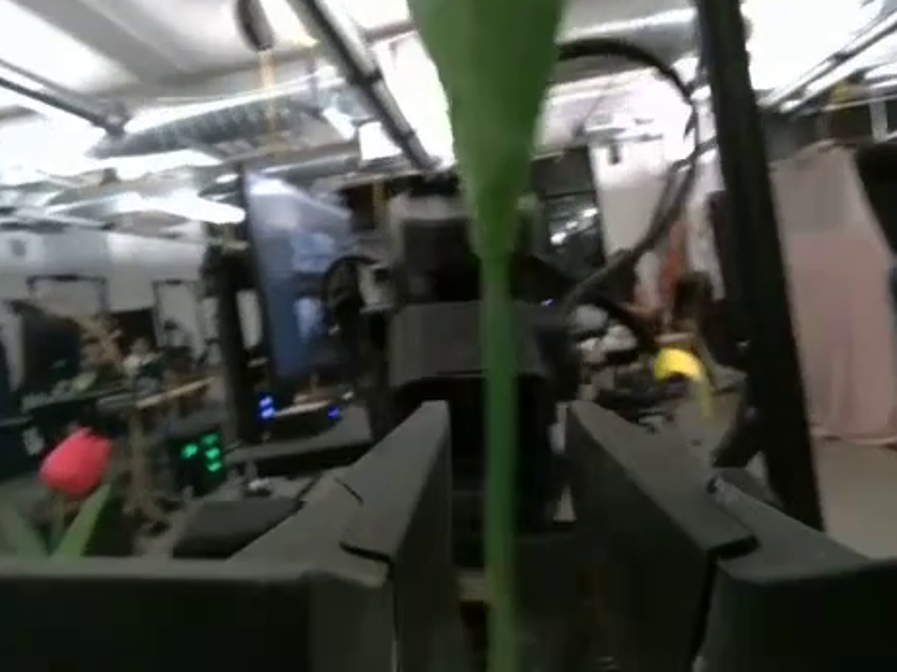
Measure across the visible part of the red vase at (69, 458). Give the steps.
Physical size ~ 4.0 cm
Opposite edges: (53, 450), (101, 475)
Size in the image = sqrt((101 - 53)**2 + (475 - 450)**2) = 54 px
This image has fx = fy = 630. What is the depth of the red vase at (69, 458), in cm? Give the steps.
Depth = focal length * physical size / size in the image = 630 * 4.0 / 54 = 46.7 cm
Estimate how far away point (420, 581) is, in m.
0.074
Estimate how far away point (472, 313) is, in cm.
20.1
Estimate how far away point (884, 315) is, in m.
3.457
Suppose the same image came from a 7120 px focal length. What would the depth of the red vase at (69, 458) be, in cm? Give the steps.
Depth = focal length * physical size / size in the image = 7120 * 4.0 / 54 = 527.4 cm
